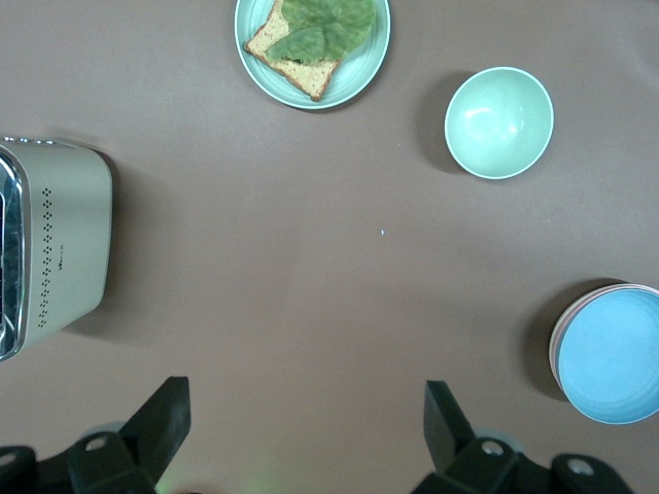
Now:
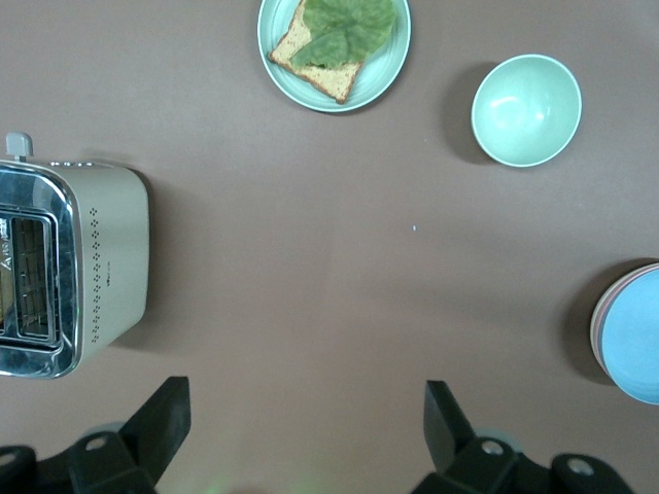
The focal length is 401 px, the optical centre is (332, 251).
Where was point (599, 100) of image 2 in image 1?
[573, 118]
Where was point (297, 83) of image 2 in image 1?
[272, 77]
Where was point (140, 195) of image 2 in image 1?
[103, 178]
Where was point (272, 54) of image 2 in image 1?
[248, 44]
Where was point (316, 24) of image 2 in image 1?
[295, 17]
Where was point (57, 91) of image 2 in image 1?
[21, 62]
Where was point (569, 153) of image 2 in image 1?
[540, 169]
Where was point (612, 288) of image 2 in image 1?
[573, 306]
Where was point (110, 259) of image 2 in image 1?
[64, 243]
